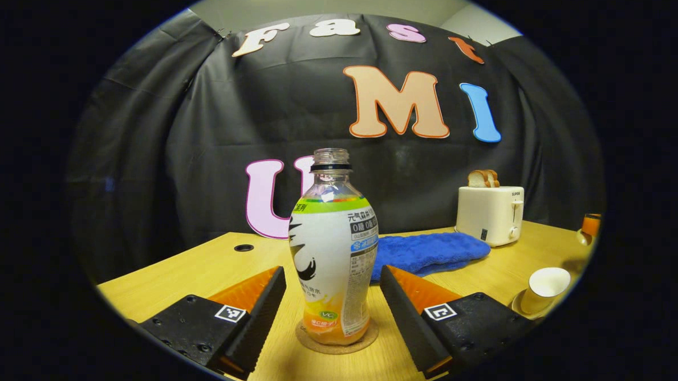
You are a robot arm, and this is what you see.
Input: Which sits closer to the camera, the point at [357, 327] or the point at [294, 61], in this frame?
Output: The point at [357, 327]
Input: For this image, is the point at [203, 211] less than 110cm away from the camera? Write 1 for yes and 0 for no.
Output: 1
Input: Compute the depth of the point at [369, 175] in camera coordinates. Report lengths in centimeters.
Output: 62.4cm
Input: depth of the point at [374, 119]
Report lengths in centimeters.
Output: 57.7cm
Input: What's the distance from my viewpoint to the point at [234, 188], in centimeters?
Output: 62.7cm
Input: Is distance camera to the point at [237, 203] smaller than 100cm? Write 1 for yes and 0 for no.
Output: 1
